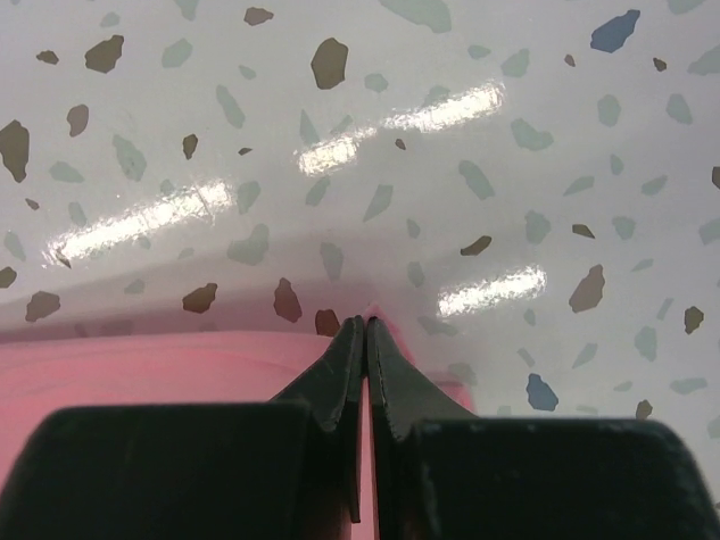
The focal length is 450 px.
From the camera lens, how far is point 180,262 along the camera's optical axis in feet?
0.66

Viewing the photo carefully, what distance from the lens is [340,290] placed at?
0.20m

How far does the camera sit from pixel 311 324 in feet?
0.67

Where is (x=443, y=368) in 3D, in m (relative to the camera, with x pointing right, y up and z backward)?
(0.038, -0.046, -0.206)

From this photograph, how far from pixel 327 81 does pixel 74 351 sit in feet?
0.56

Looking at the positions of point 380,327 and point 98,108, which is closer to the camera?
point 380,327

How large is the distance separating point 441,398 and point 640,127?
158 mm

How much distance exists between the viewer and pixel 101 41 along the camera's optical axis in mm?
181

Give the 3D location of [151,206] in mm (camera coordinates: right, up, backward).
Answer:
(-90, 28, -196)

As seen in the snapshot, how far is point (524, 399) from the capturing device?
20.7 centimetres

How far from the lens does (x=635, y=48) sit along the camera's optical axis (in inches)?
6.70

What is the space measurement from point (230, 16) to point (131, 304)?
5.16 inches

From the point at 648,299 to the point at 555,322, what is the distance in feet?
0.14

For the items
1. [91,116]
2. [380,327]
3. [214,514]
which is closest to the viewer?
[214,514]

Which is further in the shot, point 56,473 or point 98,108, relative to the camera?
point 98,108

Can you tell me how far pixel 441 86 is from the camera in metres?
0.18

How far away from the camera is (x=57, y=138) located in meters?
0.19

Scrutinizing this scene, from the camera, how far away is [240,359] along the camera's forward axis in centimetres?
20.6

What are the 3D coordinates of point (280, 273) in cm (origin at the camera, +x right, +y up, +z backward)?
(-3.5, -0.2, -20.0)

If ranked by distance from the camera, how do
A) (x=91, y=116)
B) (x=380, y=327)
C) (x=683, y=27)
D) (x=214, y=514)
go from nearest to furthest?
(x=214, y=514)
(x=380, y=327)
(x=683, y=27)
(x=91, y=116)

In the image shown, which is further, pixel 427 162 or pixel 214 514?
pixel 427 162

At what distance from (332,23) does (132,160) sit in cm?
10.1

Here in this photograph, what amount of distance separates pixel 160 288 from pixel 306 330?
6.9cm
